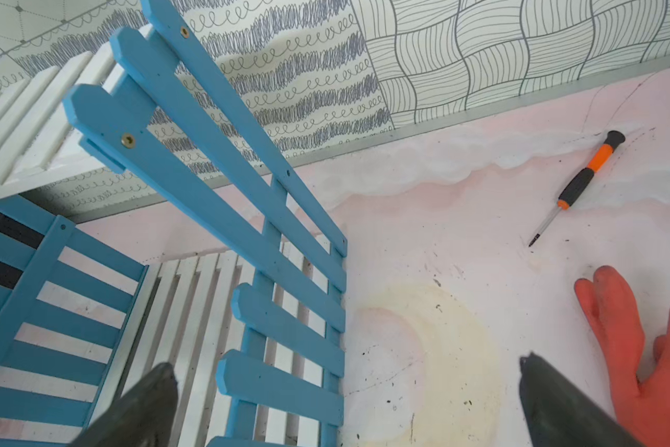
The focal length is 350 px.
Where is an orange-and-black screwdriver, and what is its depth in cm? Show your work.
Position in the image: (573, 191)
Opposite edges: (528, 246), (619, 132)
Apparent size = sqrt((619 - 528)^2 + (246 - 132)^2) = 146 px
True size: about 14.2 cm
Distance = focal length * true size / apparent size = 350 * 14.2 / 146 = 34.0 cm
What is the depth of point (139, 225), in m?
0.570
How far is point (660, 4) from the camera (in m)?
0.370
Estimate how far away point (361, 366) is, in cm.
32.8
